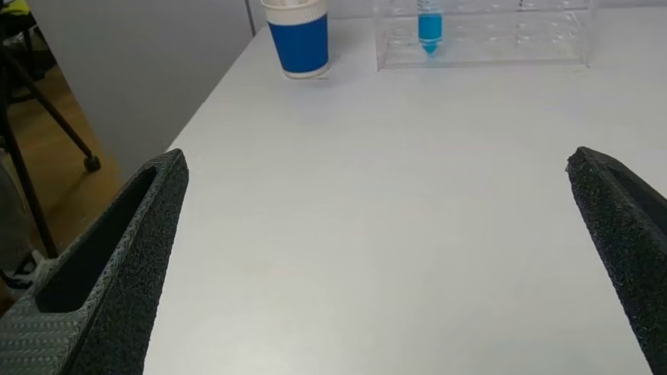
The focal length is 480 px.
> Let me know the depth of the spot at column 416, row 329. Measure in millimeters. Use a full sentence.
Seen from the camera, the spot at column 416, row 329 lies at a depth of 304 millimeters.
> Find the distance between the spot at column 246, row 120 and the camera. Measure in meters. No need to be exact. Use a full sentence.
In camera coordinates, the spot at column 246, row 120 has a depth of 0.54 meters.
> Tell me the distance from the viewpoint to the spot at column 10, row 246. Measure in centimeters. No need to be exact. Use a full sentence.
The spot at column 10, row 246 is at a depth of 133 centimeters.
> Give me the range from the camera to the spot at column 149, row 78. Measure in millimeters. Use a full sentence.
The distance between the lens and the spot at column 149, row 78 is 919 millimeters.
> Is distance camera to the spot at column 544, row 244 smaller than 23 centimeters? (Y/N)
N.
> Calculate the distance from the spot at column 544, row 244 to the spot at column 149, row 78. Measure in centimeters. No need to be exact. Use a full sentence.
The distance of the spot at column 544, row 244 from the spot at column 149, row 78 is about 80 centimeters.
